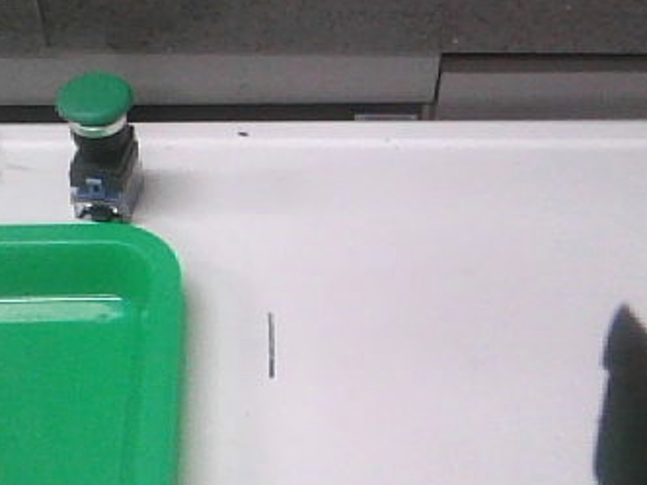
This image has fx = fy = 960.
What is the true 3D distance from the spot at (573, 394) to the spot at (178, 295)? Tell me briefly. 7.3 inches
how about the spot at (178, 295), is it farther than 13 inches from the camera
Yes or no? yes
what depth is the spot at (8, 37) at
Tell me briefly. 20.2 inches.
What is the distance between the spot at (170, 22) and the spot at (8, 37), measured point to point? Tell me briefly. About 3.5 inches.
Less than 13 inches between the lens and the spot at (573, 322)? Yes or no? no
